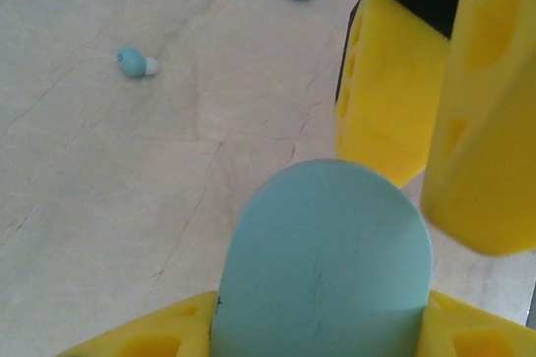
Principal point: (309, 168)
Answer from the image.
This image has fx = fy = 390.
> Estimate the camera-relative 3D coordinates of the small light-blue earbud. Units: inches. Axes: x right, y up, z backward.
(-4.7, 2.8, -10.3)
